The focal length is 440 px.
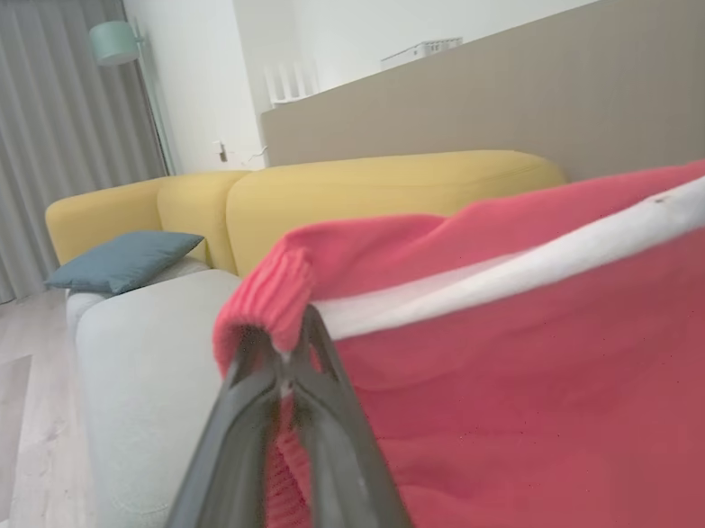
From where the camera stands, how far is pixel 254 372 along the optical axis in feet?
0.273

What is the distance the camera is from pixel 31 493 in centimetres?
102.1

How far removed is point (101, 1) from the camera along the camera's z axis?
3.022m

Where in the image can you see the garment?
(517, 384)

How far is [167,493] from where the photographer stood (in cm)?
55.7

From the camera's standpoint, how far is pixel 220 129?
221.2 cm

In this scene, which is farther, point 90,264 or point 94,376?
point 90,264

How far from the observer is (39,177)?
2.909m

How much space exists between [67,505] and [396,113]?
4.314ft

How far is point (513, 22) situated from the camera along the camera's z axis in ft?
3.844

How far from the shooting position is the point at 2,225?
280.1cm

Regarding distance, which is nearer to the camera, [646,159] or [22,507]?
[646,159]

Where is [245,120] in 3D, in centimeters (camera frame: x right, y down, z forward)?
(-47.9, -64.3, 194.5)

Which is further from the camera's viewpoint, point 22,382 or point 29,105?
point 29,105

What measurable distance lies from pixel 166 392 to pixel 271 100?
4.642ft

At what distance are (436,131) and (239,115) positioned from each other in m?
1.172

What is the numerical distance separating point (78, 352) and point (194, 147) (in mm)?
1843

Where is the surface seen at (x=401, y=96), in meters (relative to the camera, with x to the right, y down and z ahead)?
(0.121, -0.431, 1.177)
